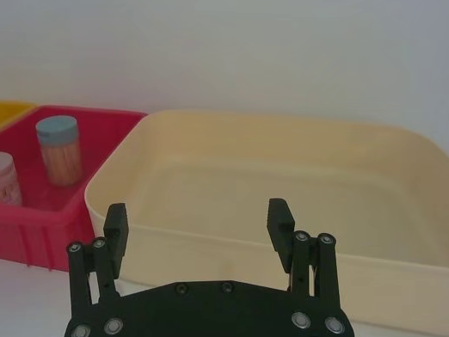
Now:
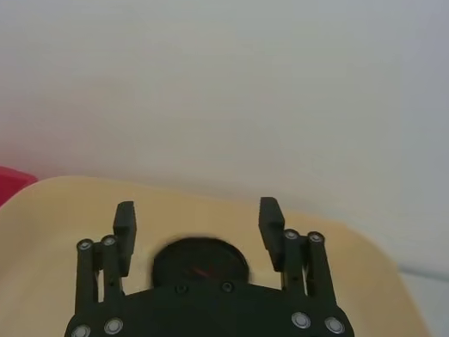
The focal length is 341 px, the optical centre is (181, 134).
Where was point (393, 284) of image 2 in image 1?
[432, 156]
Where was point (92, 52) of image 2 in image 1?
[183, 16]
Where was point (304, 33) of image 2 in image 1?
out of view
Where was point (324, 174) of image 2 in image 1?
[369, 96]
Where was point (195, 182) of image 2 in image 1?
[265, 114]
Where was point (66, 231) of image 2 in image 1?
[169, 157]
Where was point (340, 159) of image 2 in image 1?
[381, 82]
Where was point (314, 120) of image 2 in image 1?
[359, 52]
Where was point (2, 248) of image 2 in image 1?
[137, 156]
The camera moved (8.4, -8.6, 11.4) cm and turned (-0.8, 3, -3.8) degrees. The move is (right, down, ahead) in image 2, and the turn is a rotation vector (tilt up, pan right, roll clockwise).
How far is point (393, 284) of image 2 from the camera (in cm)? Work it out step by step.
Match in image 1: (432, 156)
Lens distortion: small
Without the rotation = (432, 156) rotated by (0.8, -3, 3.8) degrees = (403, 166)
Disparity in y = 166 - 284 = -118 px
Pixels from centre = 166 - 134 = 32 px
Depth = (focal length * move down - pixels from centre * move ahead) / disparity = (341 * (-8.6) - 32 * 11.4) / (-118) = (-2932.6 - 364.8) / (-118) = -3297.4 / (-118) = 27.9 cm
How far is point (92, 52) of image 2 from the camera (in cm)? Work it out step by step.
Match in image 1: (183, 16)
Lens distortion: small
Without the rotation = (183, 16) rotated by (0.8, -3, 3.8) degrees = (173, 10)
Disparity in x = 173 - 92 = 81 px
Pixels from centre = 173 - 181 = -8 px
Depth = (focal length * move right - pixels from centre * move ahead) / disparity = (341 * 8.4 - (-8) * 11.4) / 81 = (2864.4 - (-91.2)) / 81 = 2955.6 / 81 = 36.5 cm
